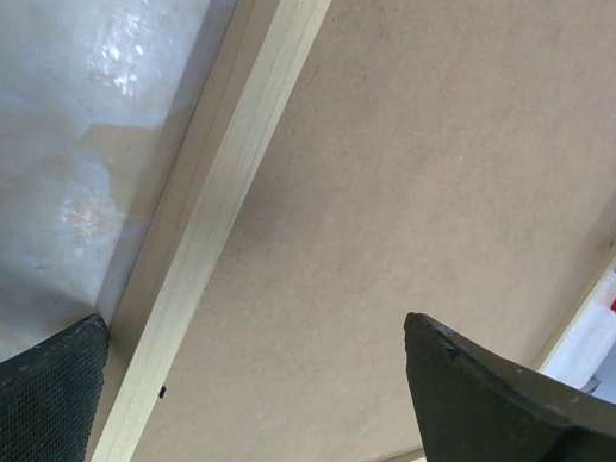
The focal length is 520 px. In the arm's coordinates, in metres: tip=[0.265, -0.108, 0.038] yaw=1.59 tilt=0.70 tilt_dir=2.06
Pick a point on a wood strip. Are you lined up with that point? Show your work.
Wood strip: pixel (278, 16)
Spot straight below the gripper: (207, 287)
Gap right in the picture ≈ 0.019 m
Gap up in the picture ≈ 0.080 m
Picture right, in the arm's axes = (cos(yaw), sin(yaw)) = (cos(1.59), sin(1.59)) = (-0.019, 1.000)
Picture up, in the arm's axes = (-sin(yaw), cos(yaw)) = (-1.000, -0.019)
Move = gap right × picture right + gap up × picture up = 0.019 × (-0.019, 1.000) + 0.080 × (-1.000, -0.019) = (-0.080, 0.017) m
New position = tip + move = (0.265, -0.108) + (-0.080, 0.017) = (0.185, -0.091) m
Length of the move = √((-0.080)² + 0.017²) = 0.082 m
Lined up (within 0.02 m)? 0.082 ≥ 0.02, so no
